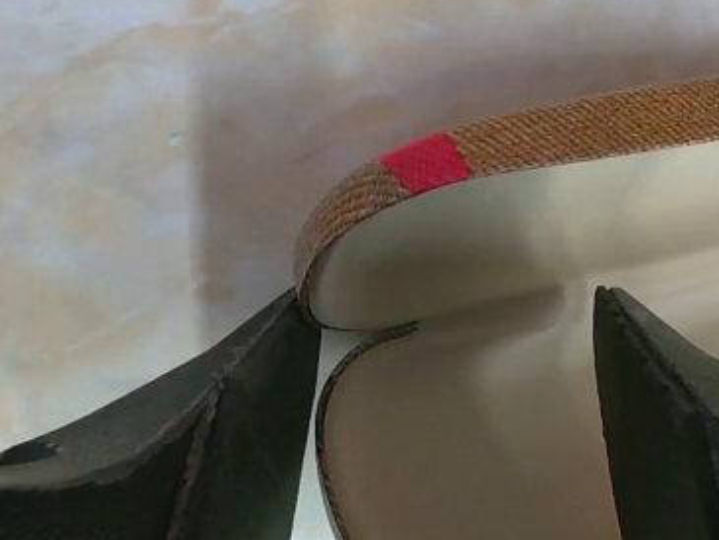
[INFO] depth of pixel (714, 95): 0.108 metres.
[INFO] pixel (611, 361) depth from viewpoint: 0.127 metres.
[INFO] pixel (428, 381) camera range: 0.147 metres.
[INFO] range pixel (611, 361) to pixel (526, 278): 0.027 metres.
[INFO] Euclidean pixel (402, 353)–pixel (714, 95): 0.073 metres.
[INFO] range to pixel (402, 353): 0.149 metres.
